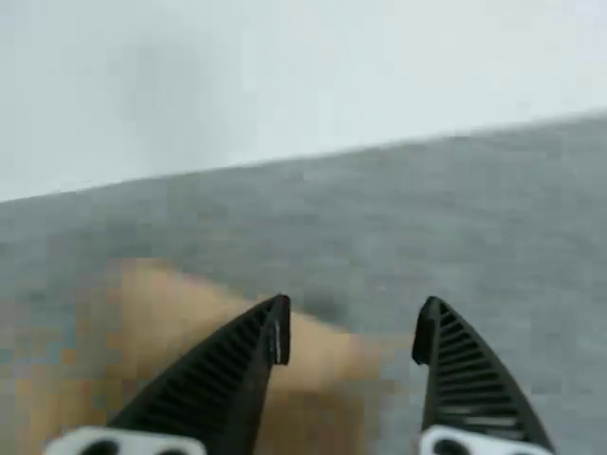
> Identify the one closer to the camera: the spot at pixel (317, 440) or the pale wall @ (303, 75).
the spot at pixel (317, 440)
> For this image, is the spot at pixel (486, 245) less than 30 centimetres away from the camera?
yes
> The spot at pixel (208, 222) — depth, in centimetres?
about 22.1 centimetres
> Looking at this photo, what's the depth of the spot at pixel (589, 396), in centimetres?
about 15.3 centimetres
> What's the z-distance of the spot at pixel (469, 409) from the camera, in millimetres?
about 83 millimetres
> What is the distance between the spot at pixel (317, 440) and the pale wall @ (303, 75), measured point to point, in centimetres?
about 15.5 centimetres
